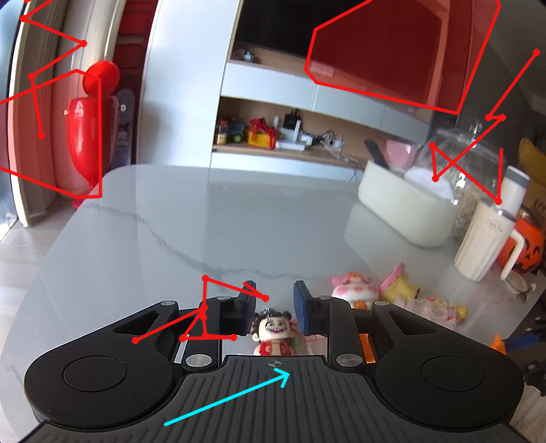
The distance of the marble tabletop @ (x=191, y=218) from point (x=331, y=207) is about 27.9 centimetres.
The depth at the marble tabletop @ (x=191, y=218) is 36.6 centimetres.
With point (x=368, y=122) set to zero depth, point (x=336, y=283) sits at -131.3 centimetres.
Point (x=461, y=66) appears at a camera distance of 157.4 centimetres.
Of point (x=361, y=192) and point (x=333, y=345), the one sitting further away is point (x=361, y=192).
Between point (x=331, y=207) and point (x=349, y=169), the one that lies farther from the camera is point (x=349, y=169).
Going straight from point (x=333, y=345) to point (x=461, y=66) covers 281.5 centimetres.
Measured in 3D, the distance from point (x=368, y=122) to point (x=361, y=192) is 131.4 centimetres.
